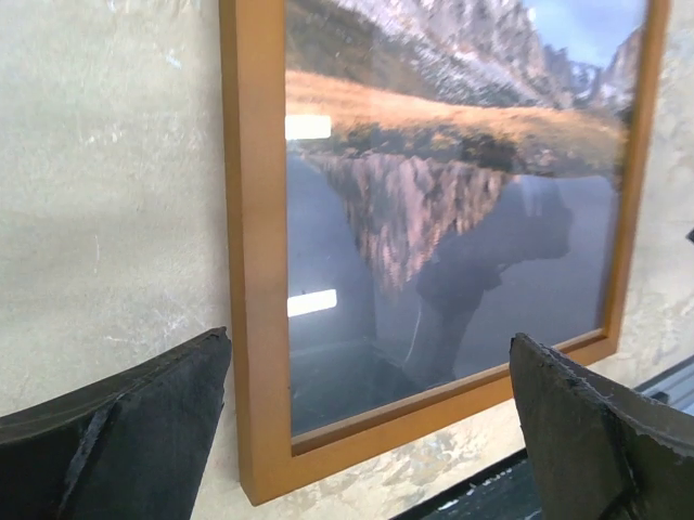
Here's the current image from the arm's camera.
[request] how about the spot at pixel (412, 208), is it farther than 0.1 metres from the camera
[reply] Yes
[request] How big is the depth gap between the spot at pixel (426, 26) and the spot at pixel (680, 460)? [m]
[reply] 0.186
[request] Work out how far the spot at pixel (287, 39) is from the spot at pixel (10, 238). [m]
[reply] 0.128
